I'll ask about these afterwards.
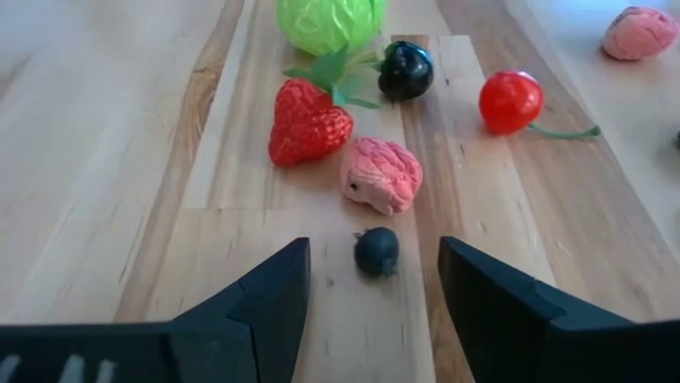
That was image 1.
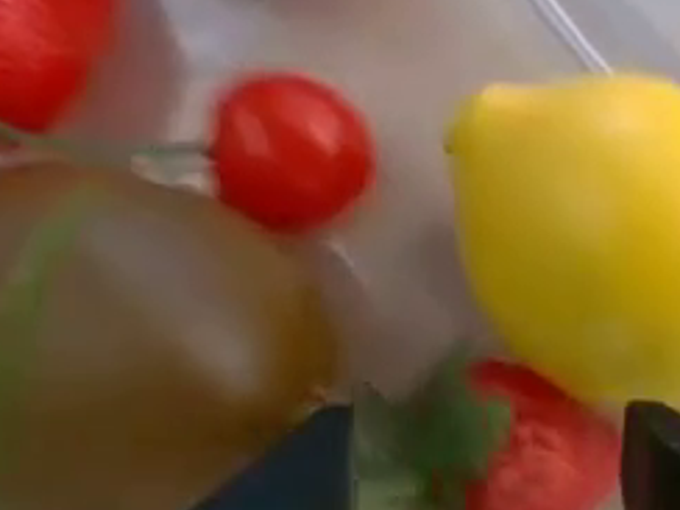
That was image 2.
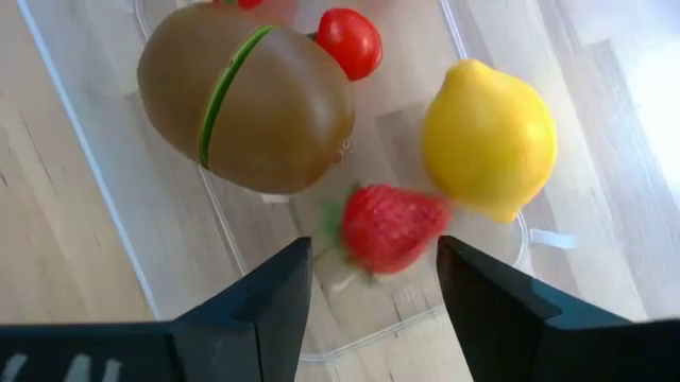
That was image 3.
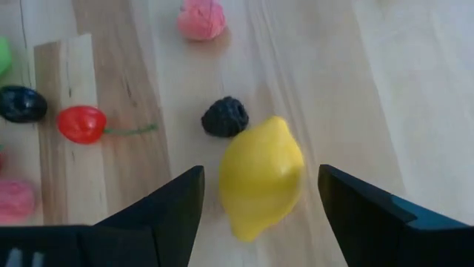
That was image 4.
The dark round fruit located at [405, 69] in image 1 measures 23 mm across.
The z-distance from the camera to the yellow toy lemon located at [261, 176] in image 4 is 105 mm.
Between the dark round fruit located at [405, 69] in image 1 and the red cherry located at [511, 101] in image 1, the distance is 45 mm.
